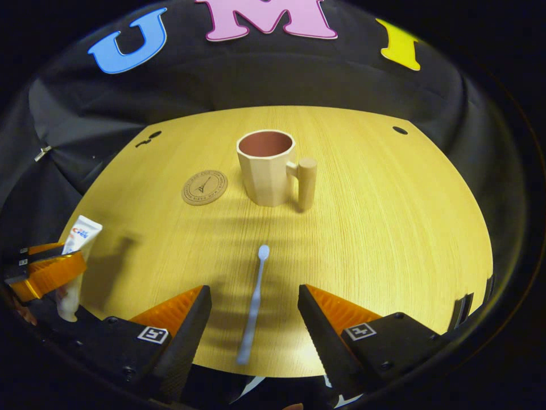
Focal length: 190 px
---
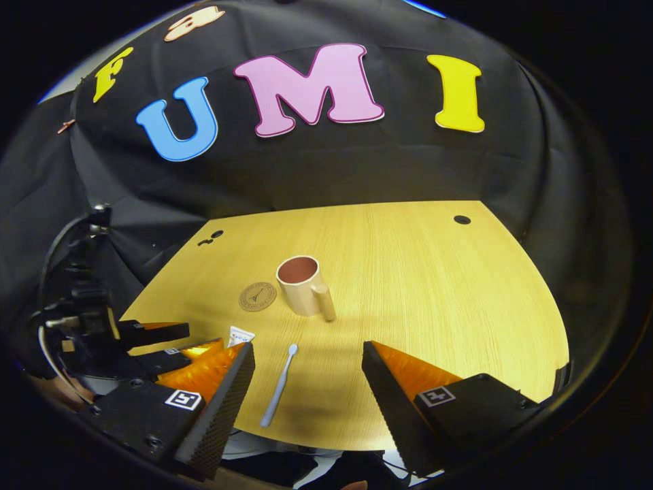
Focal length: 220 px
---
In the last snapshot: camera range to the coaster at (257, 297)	17.7in.
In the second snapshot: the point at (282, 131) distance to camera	20.4in.
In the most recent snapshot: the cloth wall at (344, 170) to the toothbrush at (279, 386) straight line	24.5in.
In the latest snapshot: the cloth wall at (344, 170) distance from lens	24.3in.
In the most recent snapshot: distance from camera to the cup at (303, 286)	13.4in.
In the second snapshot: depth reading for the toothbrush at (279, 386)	10.6in.
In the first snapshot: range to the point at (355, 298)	7.2in.
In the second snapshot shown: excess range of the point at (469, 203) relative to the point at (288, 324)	9.1in.
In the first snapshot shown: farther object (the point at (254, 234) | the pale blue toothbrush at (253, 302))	The point at (254, 234).
